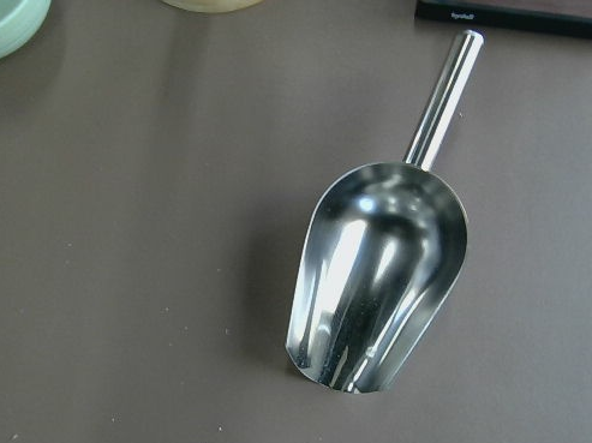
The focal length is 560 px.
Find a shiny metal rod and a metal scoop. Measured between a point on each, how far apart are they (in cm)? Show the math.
Shiny metal rod: pixel (441, 108), depth: about 34.3 cm
Metal scoop: pixel (384, 251), depth: about 36.4 cm
Gap in the image plane: about 9.2 cm
Depth gap = 36.4 - 34.3 = 2.1 cm
Distance = sqrt(gap in the image plane^2 + depth gap^2) = sqrt(9.2^2 + 2.1^2) = 9.4 cm
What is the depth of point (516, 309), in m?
0.369
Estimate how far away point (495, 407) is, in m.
0.359
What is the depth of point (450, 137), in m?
0.392
